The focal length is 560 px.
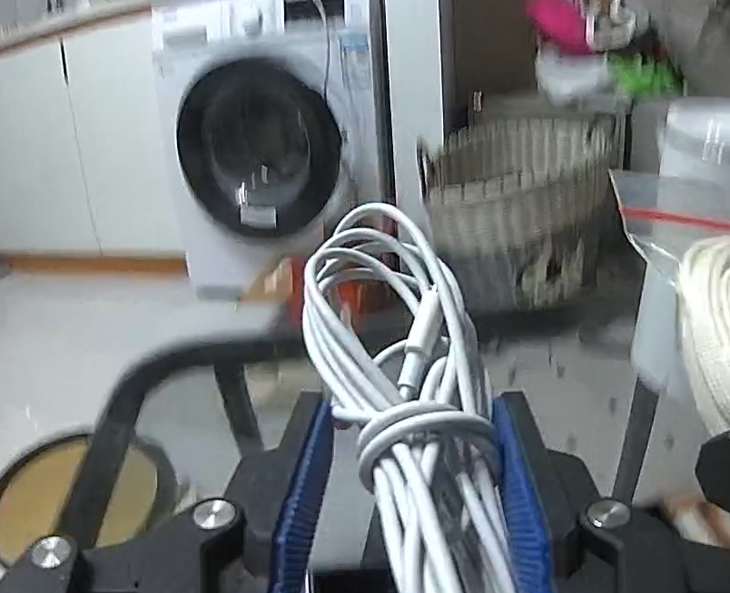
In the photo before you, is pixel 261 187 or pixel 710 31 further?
pixel 261 187

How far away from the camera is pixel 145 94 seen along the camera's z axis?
4.734 ft

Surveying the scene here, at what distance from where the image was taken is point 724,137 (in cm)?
31.2

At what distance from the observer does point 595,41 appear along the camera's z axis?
50.50 inches

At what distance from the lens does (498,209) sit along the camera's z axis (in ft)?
3.487

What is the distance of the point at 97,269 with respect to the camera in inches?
70.85

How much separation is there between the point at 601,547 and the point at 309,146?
1.255 meters

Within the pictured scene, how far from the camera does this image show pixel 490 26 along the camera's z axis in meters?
1.594

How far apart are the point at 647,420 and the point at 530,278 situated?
0.774 meters

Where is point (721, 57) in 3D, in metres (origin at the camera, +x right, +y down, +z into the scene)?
(0.796, -0.534, 0.984)

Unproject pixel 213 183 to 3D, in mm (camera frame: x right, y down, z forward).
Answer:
(-400, -291, 1409)

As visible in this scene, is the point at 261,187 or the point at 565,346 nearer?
the point at 565,346

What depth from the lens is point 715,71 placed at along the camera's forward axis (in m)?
1.023

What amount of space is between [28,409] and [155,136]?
2.750ft

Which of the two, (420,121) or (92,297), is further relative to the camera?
(92,297)

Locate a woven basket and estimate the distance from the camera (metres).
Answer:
[517,188], 1.041 metres

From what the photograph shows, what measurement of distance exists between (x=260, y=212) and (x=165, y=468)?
1.004 m

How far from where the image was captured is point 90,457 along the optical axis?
40.7 cm
